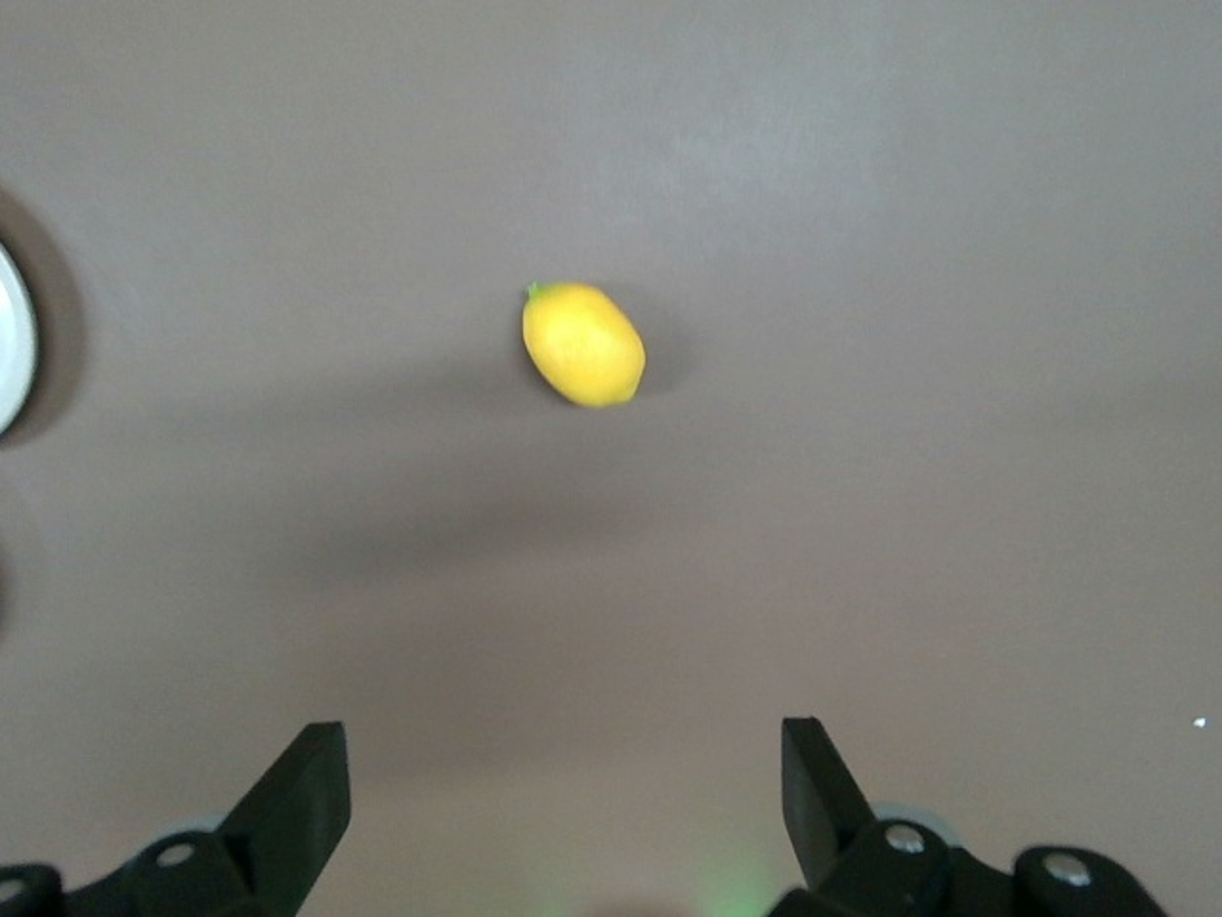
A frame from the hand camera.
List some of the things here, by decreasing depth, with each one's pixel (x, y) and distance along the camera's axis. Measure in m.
- white plate: [18, 331]; 0.495 m
- yellow lemon: [575, 335]; 0.456 m

